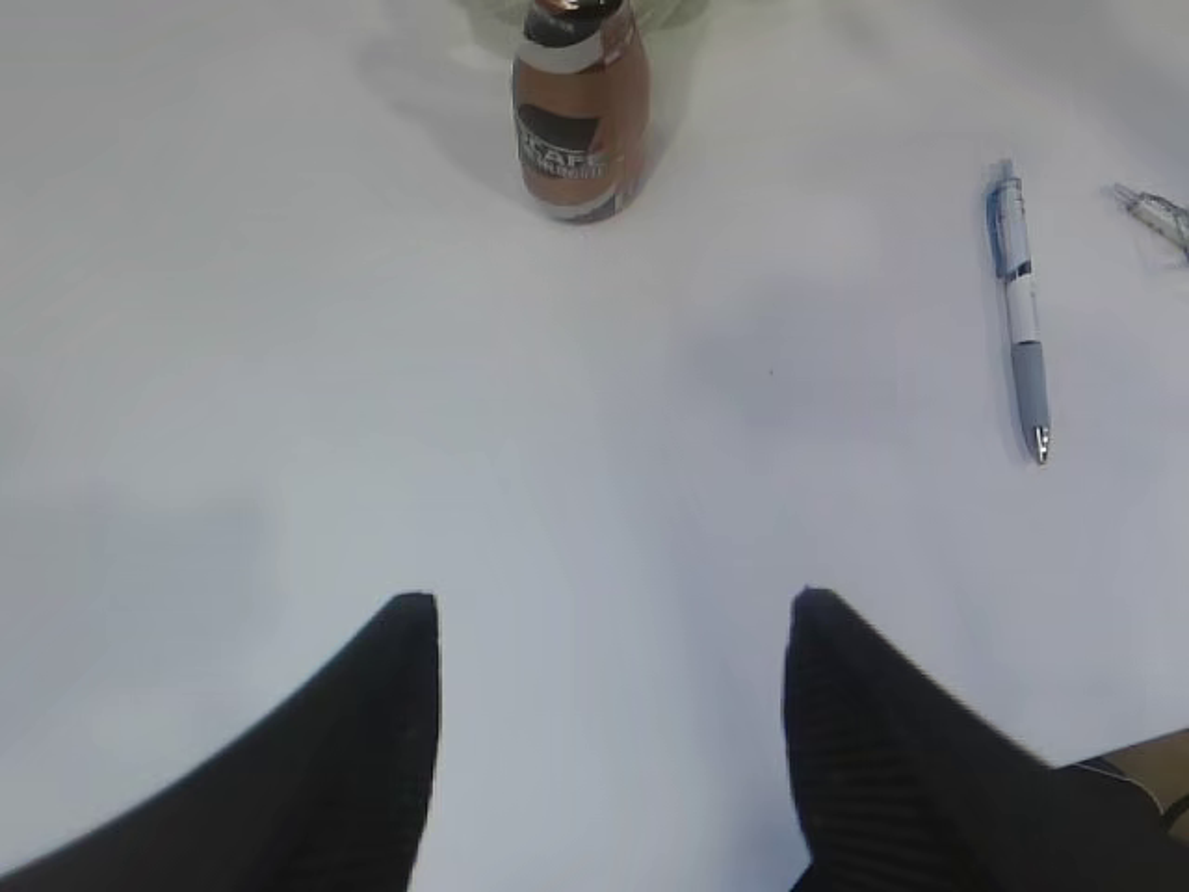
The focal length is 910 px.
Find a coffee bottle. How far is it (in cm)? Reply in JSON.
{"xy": [580, 69], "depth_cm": 33.5}
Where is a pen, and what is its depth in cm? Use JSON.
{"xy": [1006, 205], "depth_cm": 43.2}
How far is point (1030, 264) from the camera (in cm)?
43.4
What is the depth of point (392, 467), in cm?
40.6
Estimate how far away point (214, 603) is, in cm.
39.0
